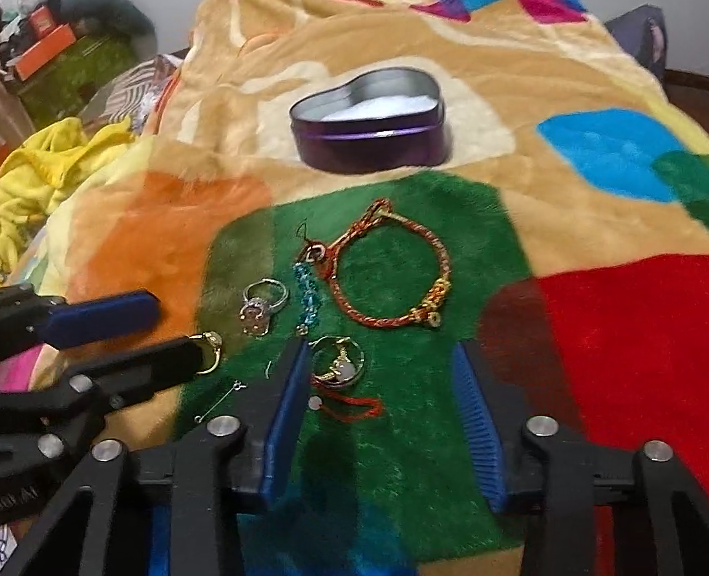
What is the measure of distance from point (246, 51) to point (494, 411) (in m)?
0.62

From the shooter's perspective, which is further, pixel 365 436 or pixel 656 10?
pixel 656 10

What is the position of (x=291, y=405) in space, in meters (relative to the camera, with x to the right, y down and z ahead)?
(-0.015, 0.029, 0.094)

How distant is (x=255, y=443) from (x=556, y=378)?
10.3 centimetres

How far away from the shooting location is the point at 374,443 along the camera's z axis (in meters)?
0.13

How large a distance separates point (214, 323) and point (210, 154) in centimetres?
14.3

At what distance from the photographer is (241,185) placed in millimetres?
244

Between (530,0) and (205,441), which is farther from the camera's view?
(530,0)

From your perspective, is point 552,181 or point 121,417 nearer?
point 121,417

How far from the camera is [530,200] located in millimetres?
166

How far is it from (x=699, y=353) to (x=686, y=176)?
0.13 meters

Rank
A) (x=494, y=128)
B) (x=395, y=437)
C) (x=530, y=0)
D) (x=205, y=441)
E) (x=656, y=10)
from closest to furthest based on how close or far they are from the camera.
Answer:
(x=205, y=441)
(x=395, y=437)
(x=494, y=128)
(x=530, y=0)
(x=656, y=10)

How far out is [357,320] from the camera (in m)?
0.16

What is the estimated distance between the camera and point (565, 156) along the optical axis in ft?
0.64

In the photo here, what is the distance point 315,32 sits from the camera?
0.35 metres

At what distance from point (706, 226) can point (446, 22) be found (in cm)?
32.2

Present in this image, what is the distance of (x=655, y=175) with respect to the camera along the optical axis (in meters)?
0.17

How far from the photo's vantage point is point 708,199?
0.15m

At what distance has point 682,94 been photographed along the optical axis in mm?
1114

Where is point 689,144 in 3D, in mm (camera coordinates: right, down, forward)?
(227, -92, 187)

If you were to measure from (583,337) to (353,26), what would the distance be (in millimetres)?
362

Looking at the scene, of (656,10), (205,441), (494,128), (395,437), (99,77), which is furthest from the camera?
(99,77)

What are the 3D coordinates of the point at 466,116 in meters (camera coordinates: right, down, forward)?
(0.076, -0.115, 0.245)
